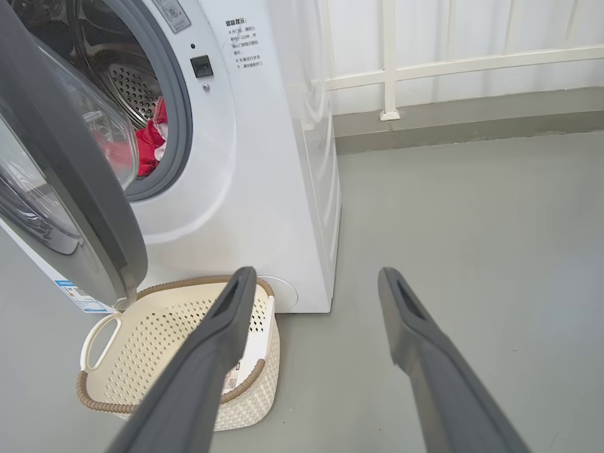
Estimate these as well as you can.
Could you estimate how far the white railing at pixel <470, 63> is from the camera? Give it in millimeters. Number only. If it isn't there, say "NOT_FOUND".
983
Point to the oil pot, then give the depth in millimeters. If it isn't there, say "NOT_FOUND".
NOT_FOUND
